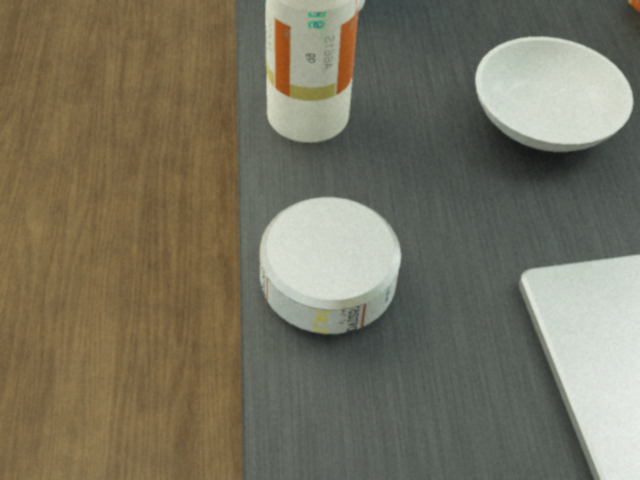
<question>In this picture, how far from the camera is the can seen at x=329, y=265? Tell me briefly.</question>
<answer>Depth: 0.520 meters.</answer>
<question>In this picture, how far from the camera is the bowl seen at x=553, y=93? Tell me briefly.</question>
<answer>Depth: 0.666 meters.</answer>
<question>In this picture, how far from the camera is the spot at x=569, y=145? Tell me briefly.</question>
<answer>Depth: 0.599 meters.</answer>
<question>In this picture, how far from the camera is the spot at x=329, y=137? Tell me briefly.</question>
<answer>Depth: 0.632 meters.</answer>
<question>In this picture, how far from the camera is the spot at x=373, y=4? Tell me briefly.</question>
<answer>Depth: 0.730 meters.</answer>
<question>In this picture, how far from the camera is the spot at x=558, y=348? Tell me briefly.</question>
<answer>Depth: 0.518 meters.</answer>
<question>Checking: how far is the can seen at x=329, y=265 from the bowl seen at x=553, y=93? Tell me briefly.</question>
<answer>0.258 meters or so.</answer>
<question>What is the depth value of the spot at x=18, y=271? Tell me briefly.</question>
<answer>Approximately 1.499 meters.</answer>
